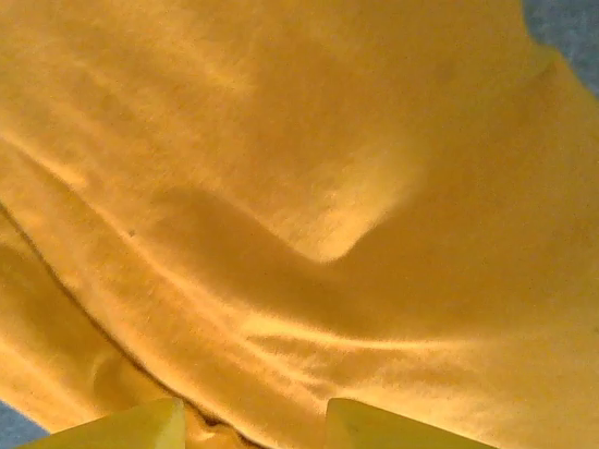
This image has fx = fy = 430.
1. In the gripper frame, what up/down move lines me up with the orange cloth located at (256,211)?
Up 3.6 centimetres
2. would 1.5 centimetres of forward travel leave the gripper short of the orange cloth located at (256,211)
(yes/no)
Yes
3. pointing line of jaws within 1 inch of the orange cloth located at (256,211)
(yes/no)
No
